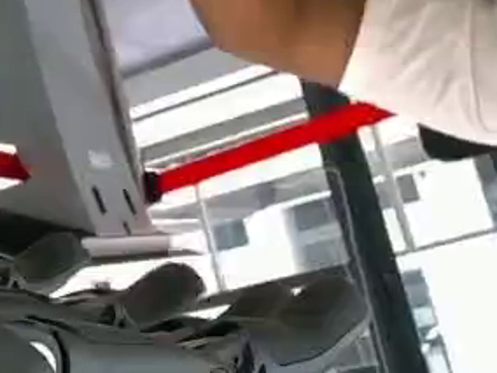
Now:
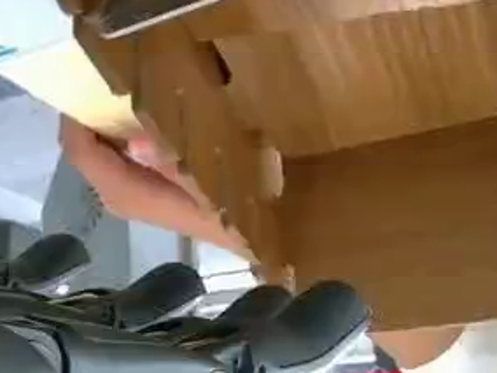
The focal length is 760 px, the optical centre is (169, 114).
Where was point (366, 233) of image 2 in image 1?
out of view
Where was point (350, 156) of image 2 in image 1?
out of view
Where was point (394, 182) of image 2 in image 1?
out of view
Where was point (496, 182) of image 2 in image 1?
out of view
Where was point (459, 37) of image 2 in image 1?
out of view
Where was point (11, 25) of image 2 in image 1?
out of view
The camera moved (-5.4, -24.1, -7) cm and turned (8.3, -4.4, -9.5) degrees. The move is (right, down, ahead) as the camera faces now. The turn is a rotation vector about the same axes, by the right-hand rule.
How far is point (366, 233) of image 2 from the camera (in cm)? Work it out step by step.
Same point in image 1: out of view, so can't triangulate
Depth ~ 24.6 cm
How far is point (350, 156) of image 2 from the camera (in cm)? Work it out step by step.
Same point in image 1: out of view, so can't triangulate
Depth ~ 25.7 cm
